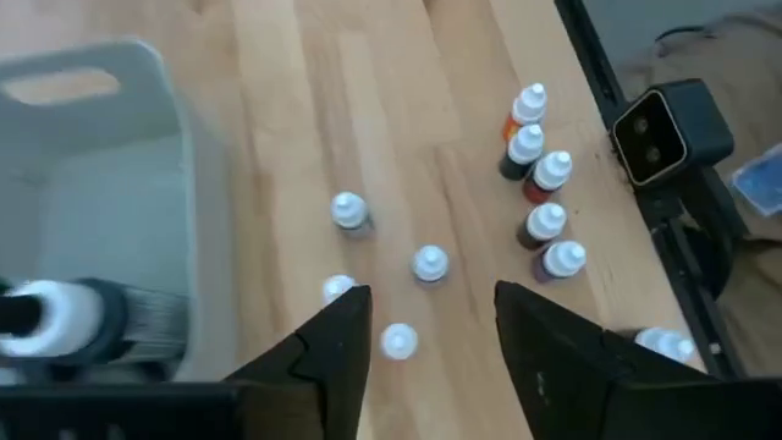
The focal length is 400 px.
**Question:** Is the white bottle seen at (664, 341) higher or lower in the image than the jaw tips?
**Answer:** lower

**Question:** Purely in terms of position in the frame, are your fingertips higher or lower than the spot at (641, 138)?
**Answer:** lower

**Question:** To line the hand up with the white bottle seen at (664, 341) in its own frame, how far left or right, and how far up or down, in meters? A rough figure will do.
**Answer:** 0.11 m right; 0.06 m down

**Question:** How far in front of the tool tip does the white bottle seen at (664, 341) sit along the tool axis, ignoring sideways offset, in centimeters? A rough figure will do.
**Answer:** 6 cm

